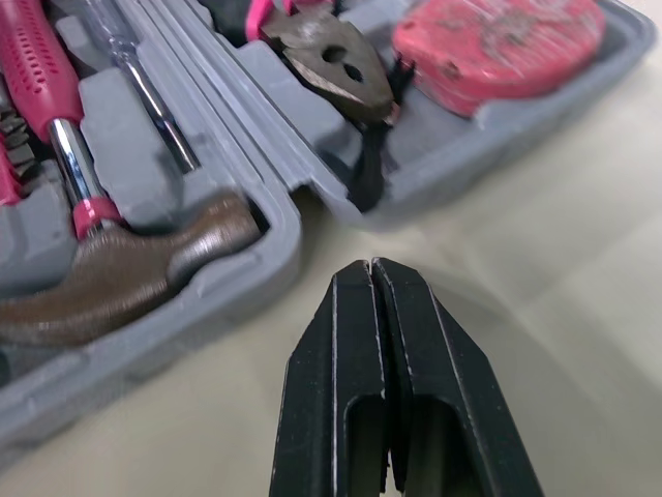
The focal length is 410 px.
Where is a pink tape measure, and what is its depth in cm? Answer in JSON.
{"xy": [477, 51], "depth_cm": 11.8}
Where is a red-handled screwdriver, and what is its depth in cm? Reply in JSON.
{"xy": [39, 75], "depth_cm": 13.6}
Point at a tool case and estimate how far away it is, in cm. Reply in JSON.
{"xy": [259, 129], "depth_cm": 11.6}
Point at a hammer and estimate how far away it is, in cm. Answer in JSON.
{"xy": [122, 274], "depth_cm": 9.6}
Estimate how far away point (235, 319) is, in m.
0.105
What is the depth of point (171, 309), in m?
0.091
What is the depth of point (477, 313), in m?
0.112
